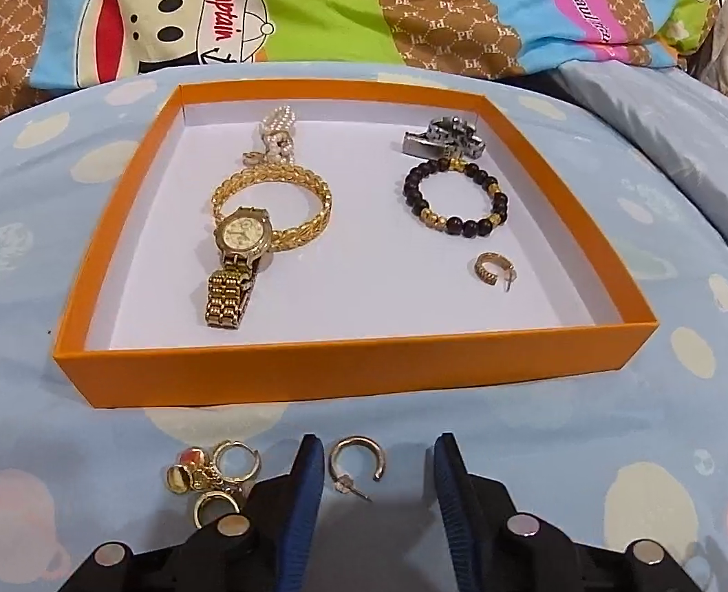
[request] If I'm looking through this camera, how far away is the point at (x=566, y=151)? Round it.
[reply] It's about 0.30 meters away.
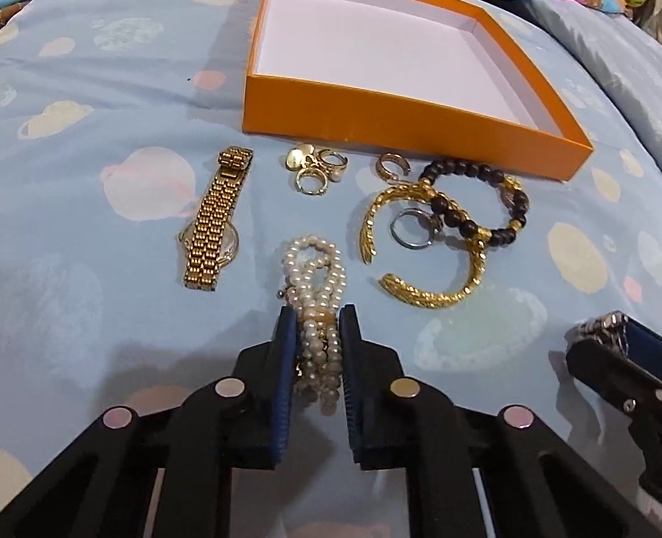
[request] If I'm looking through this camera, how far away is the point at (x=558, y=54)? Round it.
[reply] It's about 0.35 meters away.
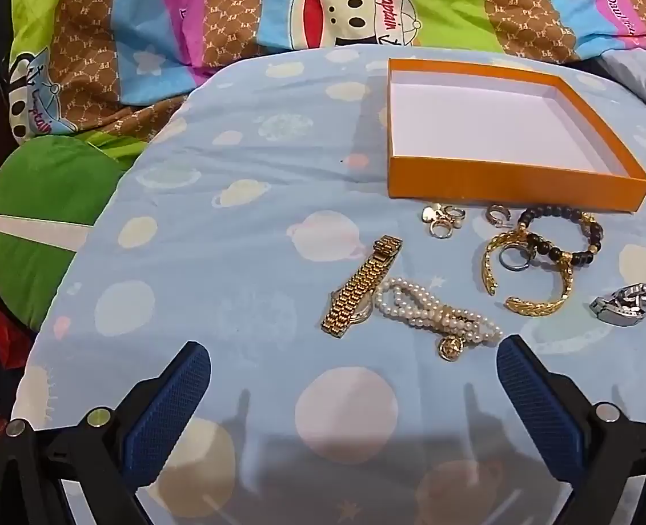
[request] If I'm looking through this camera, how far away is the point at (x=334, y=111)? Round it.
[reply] It's about 0.32 meters away.
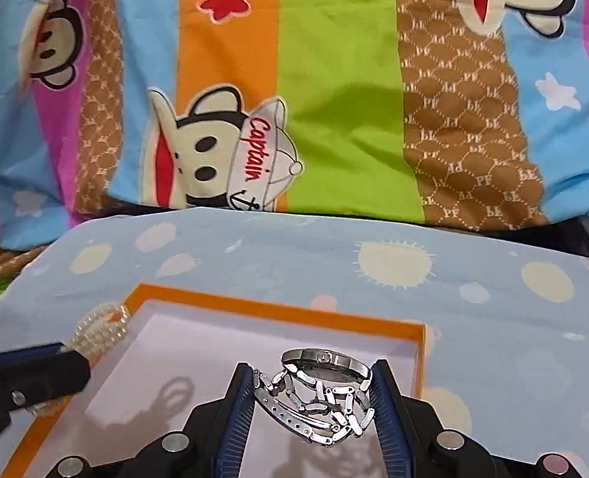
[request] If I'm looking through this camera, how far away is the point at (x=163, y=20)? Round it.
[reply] It's about 0.40 meters away.
